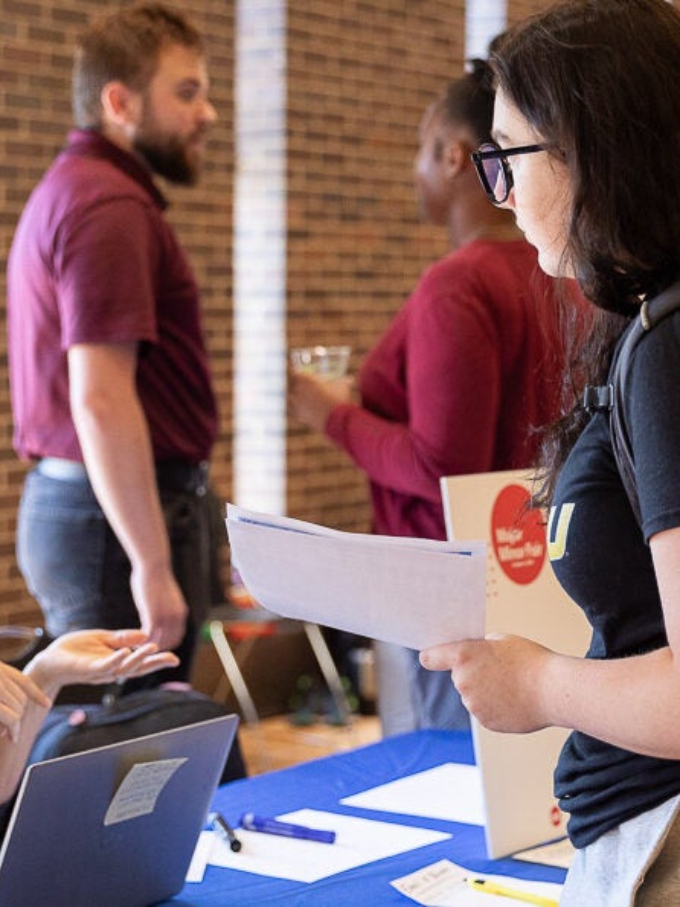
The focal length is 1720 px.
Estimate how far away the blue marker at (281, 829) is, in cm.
217.2
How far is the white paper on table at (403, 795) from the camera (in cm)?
239.1
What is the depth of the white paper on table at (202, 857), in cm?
209.2
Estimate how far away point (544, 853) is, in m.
2.12
